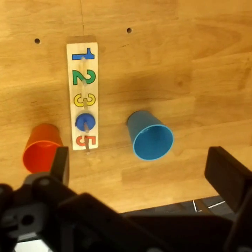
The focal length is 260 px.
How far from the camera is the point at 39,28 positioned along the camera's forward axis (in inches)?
16.45

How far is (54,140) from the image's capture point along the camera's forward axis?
43.8cm

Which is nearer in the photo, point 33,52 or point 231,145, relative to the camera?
point 33,52

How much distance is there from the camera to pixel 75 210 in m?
0.09

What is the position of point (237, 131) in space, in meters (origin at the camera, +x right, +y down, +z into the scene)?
(0.252, 0.013, 0.625)

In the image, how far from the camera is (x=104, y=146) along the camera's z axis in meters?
0.56

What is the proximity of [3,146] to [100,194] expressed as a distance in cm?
25.7

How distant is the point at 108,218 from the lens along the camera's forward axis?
3.29 inches

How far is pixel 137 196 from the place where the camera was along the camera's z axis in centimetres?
65.5

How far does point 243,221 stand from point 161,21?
43.5 centimetres

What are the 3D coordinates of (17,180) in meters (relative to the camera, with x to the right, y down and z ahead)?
(-0.241, 0.123, 0.549)

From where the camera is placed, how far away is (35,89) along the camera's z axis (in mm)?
462

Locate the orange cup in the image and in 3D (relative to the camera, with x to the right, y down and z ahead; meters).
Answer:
(42,150), at (-0.172, 0.050, 0.512)

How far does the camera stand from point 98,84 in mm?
489

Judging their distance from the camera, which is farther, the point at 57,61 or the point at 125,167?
the point at 125,167

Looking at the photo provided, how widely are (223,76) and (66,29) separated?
324mm

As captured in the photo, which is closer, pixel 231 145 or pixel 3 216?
pixel 3 216

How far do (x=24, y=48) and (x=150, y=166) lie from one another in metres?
0.38

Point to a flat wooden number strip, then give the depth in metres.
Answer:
(84, 94), 0.481 metres
